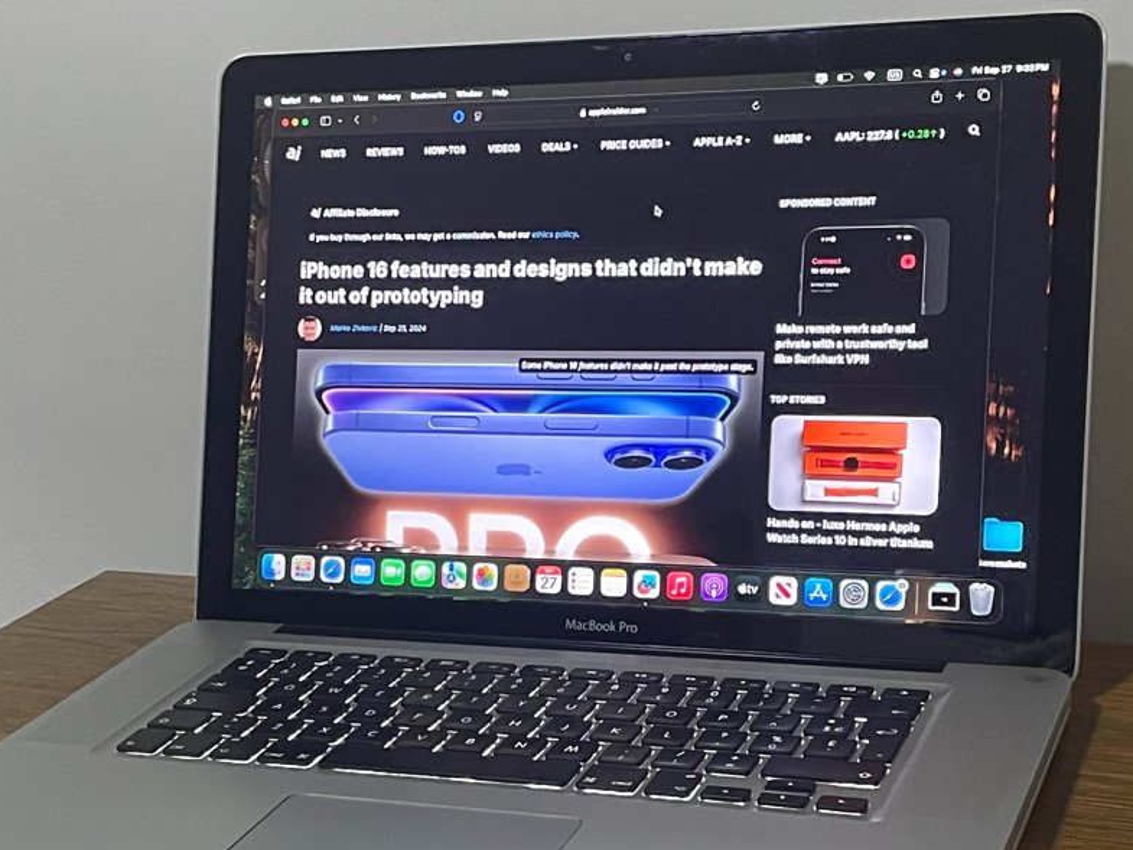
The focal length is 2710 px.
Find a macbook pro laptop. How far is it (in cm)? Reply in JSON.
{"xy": [598, 537], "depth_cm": 104.4}
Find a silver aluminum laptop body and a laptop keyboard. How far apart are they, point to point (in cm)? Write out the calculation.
Silver aluminum laptop body: at (540, 842), depth ≈ 85.1 cm
Laptop keyboard: at (544, 726), depth ≈ 94.0 cm
Offset in the image plane ≈ 3.0 cm
Depth offset = 94.0 - 85.1 = 8.9 cm
Straight-line distance = √(offset in the image plane² + depth offset²) = √(3.0² + 8.9²) = 9.4 cm
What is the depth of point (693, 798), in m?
0.875
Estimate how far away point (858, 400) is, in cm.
101.4
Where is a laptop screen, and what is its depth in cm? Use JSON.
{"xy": [653, 339], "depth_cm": 103.9}
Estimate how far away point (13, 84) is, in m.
1.235
